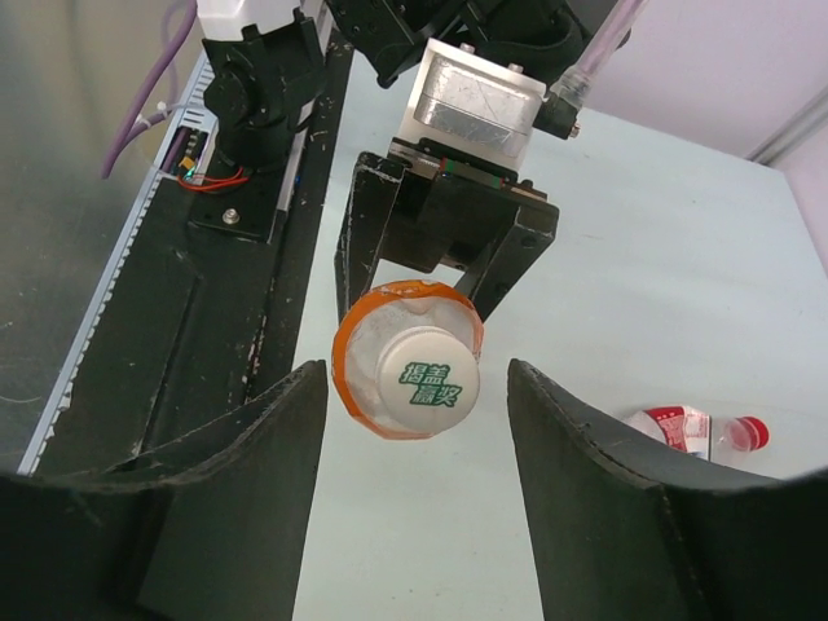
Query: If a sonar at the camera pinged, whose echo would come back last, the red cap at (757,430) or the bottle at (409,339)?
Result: The red cap
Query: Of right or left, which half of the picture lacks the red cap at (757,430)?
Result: Left
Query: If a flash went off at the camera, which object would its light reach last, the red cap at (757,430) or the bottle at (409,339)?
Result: The red cap
